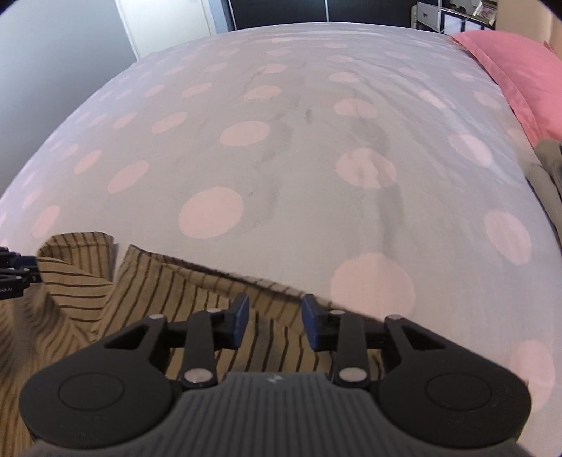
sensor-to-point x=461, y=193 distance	24.4 cm
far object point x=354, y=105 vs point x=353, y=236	point x=354, y=105
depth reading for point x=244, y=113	39.1 cm
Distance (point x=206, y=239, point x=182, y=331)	17.5 cm
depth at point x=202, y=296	20.6 cm
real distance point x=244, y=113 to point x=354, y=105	17.6 cm
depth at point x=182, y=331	8.4 cm
